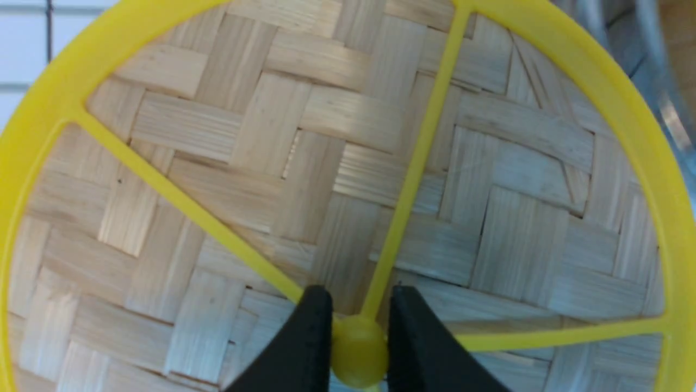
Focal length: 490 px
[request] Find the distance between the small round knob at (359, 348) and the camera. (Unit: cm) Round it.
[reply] Approximately 11 centimetres
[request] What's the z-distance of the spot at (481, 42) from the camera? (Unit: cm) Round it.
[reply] Approximately 14 centimetres
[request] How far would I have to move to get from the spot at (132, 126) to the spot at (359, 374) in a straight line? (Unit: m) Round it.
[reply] Approximately 0.09 metres
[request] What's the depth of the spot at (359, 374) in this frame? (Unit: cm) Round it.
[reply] Approximately 11 centimetres
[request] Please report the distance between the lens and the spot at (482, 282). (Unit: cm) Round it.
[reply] Approximately 13 centimetres
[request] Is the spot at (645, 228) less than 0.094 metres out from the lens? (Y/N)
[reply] N
